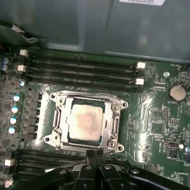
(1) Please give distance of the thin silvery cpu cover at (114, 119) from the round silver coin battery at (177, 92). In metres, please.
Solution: I'd say 0.087 m.
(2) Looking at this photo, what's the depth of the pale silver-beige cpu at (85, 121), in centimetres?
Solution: 19.5 cm or so.
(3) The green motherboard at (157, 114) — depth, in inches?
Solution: I'd estimate 8.2 in.
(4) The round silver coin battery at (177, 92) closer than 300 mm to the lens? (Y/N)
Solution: Y
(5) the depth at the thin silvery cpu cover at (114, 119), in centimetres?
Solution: I'd estimate 19.9 cm.
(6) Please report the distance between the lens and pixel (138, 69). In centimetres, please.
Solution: Close to 19.8 cm.
